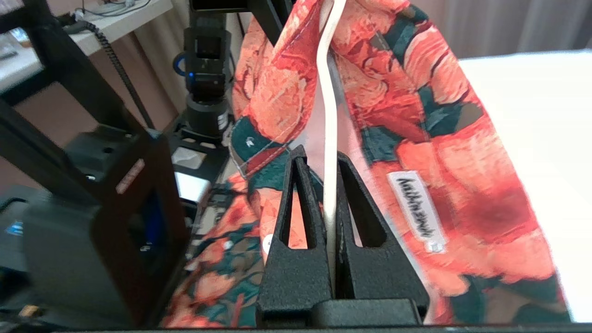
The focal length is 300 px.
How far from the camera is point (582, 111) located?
1.710 ft

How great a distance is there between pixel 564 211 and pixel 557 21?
130.2cm

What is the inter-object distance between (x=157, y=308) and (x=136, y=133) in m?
0.282

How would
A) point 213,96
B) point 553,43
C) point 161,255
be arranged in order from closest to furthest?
point 161,255
point 213,96
point 553,43

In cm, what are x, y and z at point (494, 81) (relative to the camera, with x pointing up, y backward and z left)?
(19.4, -65.5, -44.4)

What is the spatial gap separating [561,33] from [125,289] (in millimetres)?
1747

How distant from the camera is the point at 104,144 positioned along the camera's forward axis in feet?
0.925

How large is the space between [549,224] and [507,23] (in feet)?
4.266

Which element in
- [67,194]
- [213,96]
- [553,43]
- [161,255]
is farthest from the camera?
[553,43]

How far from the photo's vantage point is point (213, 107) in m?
0.636

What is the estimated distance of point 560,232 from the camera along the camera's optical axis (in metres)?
0.357

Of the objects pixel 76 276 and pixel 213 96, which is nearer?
pixel 76 276

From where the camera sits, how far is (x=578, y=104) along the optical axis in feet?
1.772

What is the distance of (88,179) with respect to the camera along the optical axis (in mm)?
248

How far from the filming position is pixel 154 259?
428 mm

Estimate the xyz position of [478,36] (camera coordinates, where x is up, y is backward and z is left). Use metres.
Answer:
(0.606, -1.339, -0.836)

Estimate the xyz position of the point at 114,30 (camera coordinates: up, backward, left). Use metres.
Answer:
(0.553, -1.177, 0.732)

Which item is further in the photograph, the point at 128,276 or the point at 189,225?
the point at 189,225

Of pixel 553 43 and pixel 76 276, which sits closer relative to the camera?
pixel 76 276

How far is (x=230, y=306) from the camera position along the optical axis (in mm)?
371

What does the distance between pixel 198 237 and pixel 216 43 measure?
340 millimetres

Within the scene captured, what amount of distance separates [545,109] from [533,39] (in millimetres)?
1036

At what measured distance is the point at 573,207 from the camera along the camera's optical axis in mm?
378
